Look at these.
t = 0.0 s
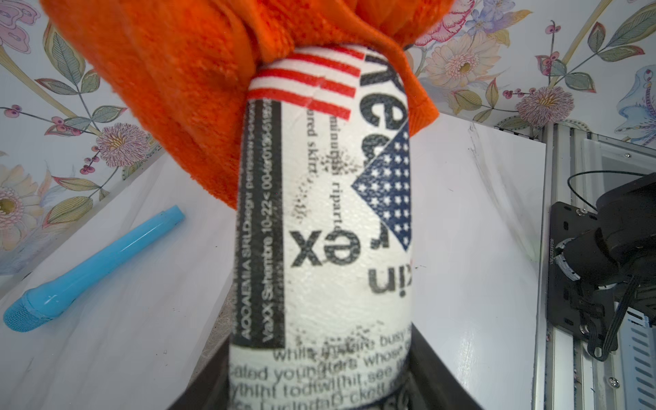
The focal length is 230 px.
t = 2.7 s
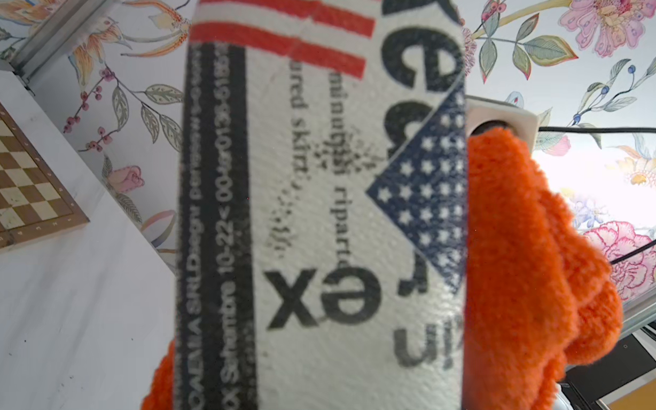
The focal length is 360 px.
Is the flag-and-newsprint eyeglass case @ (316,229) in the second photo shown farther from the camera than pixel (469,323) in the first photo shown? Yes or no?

No

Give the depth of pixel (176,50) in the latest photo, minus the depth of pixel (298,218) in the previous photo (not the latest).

59.7 centimeters

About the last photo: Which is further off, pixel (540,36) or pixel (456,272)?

Pixel (540,36)

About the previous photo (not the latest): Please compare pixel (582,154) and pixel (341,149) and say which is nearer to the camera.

Pixel (341,149)

